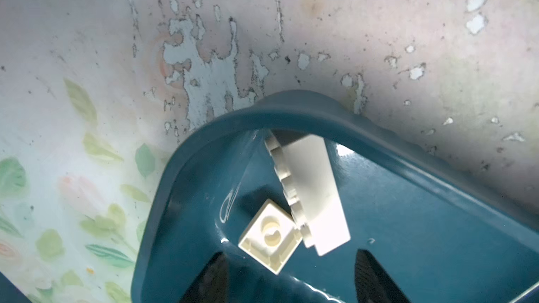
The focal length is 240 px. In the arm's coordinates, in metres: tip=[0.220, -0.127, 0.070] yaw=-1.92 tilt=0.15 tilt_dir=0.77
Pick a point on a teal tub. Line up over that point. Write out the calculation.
Teal tub: pixel (417, 162)
Where the gripper would land: (296, 206)
Offset right in the image ≈ 0.040 m
Offset up in the image ≈ 0.046 m
Image right, in the arm's axes = (cos(yaw), sin(yaw)) = (cos(-1.92), sin(-1.92)) = (-0.342, -0.940)
Image up, in the arm's axes = (-sin(yaw), cos(yaw)) = (0.940, -0.342)
Move = offset right × image right + offset up × image up = 0.040 × (-0.342, -0.940) + 0.046 × (0.940, -0.342) = (0.030, -0.053) m
Goal = tip + move = (0.220, -0.127) + (0.030, -0.053) = (0.250, -0.180) m
Distance to move = √(0.030² + (-0.053)²) = 0.061 m
Lined up already (within 0.02 m)? 0.061 ≥ 0.02, so no
